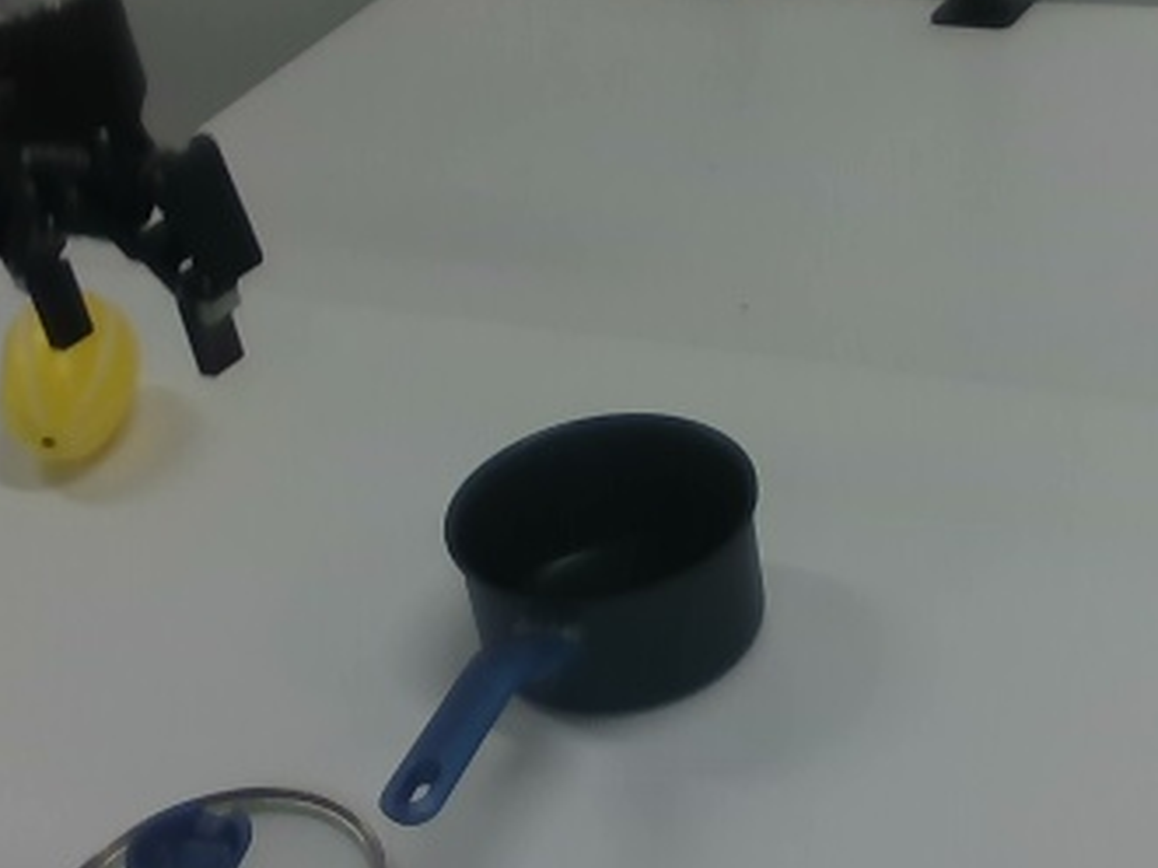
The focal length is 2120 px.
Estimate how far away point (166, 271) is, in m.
0.865
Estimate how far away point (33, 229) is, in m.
0.891
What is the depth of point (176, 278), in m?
0.864
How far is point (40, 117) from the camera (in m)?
0.828
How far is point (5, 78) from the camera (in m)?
0.820
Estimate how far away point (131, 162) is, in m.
0.849
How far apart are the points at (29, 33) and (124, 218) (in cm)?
8.4
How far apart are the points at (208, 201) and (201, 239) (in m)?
0.016
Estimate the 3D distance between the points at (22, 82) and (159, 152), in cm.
5.8
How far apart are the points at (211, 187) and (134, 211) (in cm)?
3.9
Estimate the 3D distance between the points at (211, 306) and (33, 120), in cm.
10.3
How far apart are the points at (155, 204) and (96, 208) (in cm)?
3.3
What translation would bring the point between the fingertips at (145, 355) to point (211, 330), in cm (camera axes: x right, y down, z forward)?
3.8, -0.8, -4.5
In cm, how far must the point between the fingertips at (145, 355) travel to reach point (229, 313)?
6.2
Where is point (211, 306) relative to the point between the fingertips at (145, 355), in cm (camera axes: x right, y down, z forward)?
3.9, -1.8, -4.9
